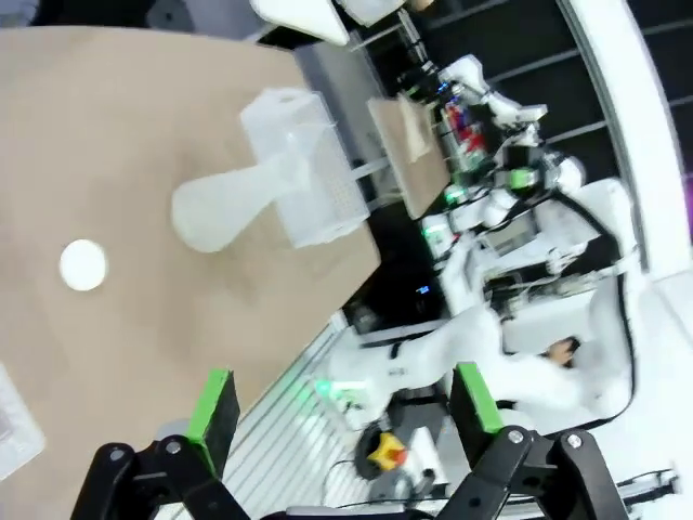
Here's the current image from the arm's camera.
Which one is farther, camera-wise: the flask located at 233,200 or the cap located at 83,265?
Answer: the flask
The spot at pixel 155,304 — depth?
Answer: 42.3 centimeters
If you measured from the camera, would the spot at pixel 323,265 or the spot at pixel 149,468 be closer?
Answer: the spot at pixel 149,468
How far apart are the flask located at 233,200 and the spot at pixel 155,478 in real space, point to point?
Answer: 43.7 centimeters
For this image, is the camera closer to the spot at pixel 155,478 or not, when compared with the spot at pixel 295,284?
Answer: yes
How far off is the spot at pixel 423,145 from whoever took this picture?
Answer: 227.7 centimeters
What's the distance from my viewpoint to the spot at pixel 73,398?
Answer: 30.2 centimeters
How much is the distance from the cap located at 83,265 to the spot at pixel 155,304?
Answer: 10.3 centimeters
